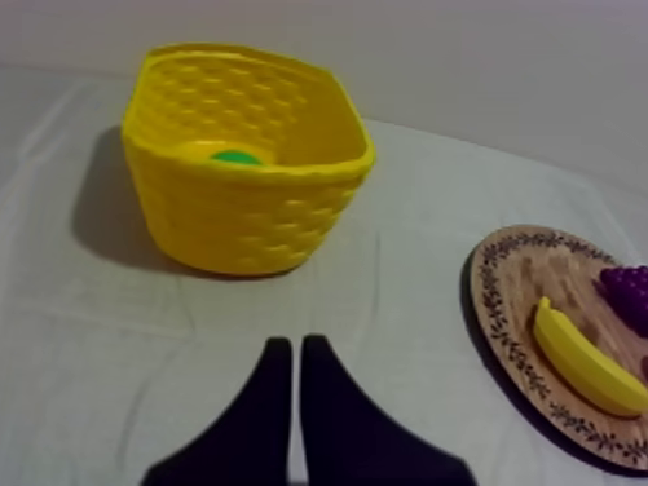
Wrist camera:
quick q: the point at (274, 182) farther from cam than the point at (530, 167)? no
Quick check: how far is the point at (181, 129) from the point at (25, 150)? 17.3 centimetres
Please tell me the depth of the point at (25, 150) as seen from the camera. 45.1 centimetres
